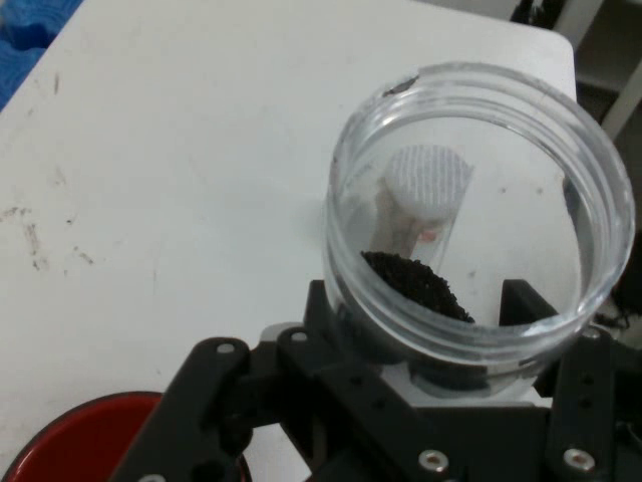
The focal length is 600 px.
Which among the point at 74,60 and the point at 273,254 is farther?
the point at 74,60

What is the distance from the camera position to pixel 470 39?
760mm

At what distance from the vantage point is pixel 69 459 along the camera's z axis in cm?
40.1

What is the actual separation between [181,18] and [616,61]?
40.39 inches

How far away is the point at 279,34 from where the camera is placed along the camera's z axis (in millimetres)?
724

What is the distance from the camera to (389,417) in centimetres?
10.4

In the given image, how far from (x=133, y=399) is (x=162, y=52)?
1.395 feet

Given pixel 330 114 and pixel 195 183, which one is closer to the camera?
pixel 195 183

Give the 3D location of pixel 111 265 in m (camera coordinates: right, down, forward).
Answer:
(-0.182, 0.022, 0.527)

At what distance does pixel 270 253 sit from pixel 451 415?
0.441 m

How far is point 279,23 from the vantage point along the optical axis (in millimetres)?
736

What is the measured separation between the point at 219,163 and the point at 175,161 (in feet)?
0.140

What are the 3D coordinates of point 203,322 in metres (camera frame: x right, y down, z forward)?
(-0.099, 0.069, 0.506)

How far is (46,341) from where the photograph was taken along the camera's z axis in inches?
19.08

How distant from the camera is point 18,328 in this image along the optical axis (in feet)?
1.601

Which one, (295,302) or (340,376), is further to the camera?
(295,302)

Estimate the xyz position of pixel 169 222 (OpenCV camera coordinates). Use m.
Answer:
(-0.140, -0.017, 0.558)

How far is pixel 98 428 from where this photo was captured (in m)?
0.404

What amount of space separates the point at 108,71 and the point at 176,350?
0.337 metres

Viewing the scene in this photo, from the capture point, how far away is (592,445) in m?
0.100

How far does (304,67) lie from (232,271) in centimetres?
28.2

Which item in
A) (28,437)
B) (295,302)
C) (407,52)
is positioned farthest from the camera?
(407,52)

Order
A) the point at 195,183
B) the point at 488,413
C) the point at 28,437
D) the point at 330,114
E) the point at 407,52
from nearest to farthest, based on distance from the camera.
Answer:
the point at 488,413 < the point at 28,437 < the point at 195,183 < the point at 330,114 < the point at 407,52
